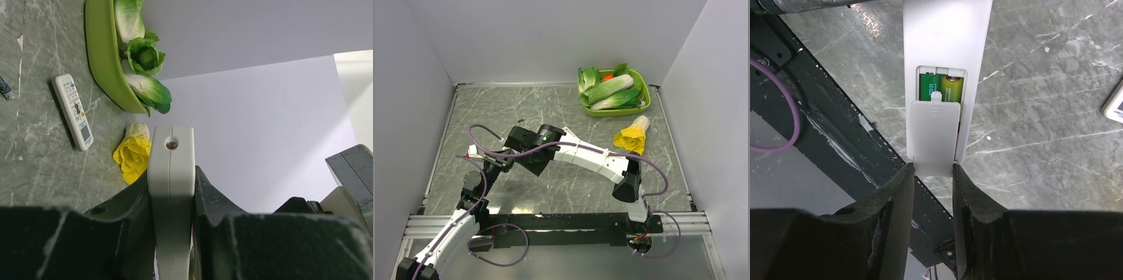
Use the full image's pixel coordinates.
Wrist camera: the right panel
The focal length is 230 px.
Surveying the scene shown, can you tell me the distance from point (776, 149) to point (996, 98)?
0.333 m

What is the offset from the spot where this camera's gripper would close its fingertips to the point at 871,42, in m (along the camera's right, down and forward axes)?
(-0.081, -0.137, 0.133)

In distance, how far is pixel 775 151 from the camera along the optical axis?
349mm

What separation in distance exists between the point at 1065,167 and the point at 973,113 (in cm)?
19.3

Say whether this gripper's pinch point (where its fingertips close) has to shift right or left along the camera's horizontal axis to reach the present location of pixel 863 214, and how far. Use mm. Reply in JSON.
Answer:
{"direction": "left", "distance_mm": 18}

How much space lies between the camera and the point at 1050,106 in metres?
0.331

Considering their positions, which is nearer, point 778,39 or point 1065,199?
point 778,39

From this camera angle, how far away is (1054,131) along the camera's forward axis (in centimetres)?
35.1

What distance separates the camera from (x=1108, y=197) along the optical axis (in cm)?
42.3

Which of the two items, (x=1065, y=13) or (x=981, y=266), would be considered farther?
(x=1065, y=13)

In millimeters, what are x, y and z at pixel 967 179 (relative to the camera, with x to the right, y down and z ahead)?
(13, 19, 109)

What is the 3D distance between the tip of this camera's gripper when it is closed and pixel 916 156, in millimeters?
13

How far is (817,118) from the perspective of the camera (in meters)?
0.326

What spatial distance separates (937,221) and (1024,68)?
1.008ft

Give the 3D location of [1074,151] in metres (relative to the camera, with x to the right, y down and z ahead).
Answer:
(0.217, 0.021, 0.371)

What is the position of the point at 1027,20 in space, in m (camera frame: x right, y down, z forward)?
(0.104, -0.143, 0.275)

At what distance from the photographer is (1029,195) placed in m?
0.416

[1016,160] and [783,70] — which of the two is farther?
[1016,160]

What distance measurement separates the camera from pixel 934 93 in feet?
0.409

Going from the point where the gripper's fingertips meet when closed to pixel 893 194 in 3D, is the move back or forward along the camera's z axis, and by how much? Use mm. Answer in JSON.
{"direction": "back", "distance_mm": 59}

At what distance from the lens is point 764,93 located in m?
0.303

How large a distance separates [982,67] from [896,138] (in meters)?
0.161

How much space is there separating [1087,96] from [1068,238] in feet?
1.171

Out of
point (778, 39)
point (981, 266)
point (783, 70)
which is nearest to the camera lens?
point (981, 266)

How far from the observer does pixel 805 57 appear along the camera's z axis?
0.287 metres

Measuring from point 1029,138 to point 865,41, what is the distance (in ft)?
0.886

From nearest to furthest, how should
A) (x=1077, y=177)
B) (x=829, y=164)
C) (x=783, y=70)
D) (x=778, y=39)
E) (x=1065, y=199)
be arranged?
(x=778, y=39)
(x=783, y=70)
(x=829, y=164)
(x=1077, y=177)
(x=1065, y=199)
